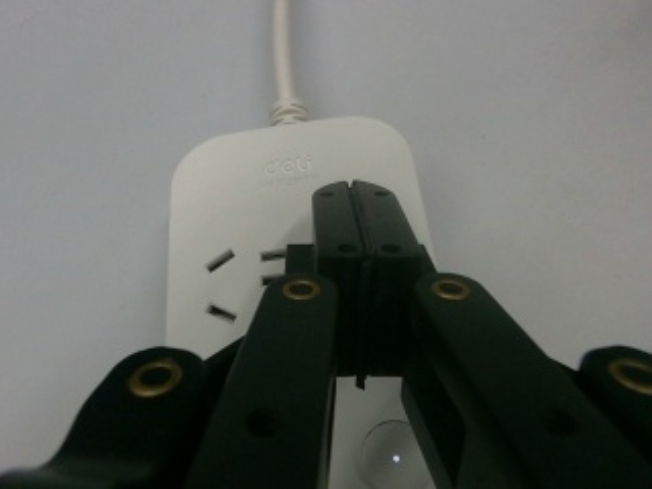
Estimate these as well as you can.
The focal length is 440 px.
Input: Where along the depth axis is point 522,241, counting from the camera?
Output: Along the camera's viewing axis, point 522,241 is 141 mm out.
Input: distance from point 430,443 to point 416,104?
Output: The straight-line distance between point 430,443 and point 416,104 is 127 mm.
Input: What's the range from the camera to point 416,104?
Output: The z-distance from the camera to point 416,104 is 165 mm.
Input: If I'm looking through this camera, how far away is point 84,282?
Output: Point 84,282 appears at a camera distance of 150 mm.
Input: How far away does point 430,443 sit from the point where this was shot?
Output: In camera coordinates, point 430,443 has a depth of 73 mm.
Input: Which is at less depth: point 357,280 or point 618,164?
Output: Looking at point 357,280 and point 618,164, the camera sits closer to point 357,280.
